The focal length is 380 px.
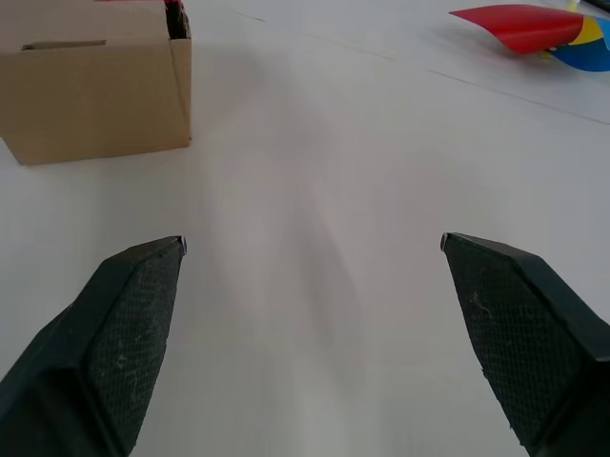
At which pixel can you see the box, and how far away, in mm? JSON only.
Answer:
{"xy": [91, 82], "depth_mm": 164}

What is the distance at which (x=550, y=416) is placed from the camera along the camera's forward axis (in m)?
0.063

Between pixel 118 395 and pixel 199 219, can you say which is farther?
pixel 199 219

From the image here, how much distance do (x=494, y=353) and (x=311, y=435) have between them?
0.242ft

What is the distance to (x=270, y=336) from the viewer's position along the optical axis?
14.8cm

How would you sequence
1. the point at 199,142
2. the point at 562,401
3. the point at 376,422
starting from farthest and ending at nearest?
the point at 199,142
the point at 376,422
the point at 562,401

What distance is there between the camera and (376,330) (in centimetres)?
14.9

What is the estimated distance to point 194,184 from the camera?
0.206 metres

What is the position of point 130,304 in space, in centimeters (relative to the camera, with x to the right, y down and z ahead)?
(-3.0, 1.4, 6.8)

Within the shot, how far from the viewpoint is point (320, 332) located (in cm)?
15.0

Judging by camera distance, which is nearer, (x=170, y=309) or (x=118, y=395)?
(x=118, y=395)

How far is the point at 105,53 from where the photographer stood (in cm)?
15.7

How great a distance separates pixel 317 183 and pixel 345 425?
0.125 metres

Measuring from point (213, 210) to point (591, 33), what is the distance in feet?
1.046

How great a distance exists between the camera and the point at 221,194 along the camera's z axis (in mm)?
202

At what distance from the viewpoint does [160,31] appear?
16.5cm

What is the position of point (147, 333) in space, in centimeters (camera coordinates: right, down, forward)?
(-3.0, 2.2, 7.6)

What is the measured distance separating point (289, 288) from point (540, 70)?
31.8 cm
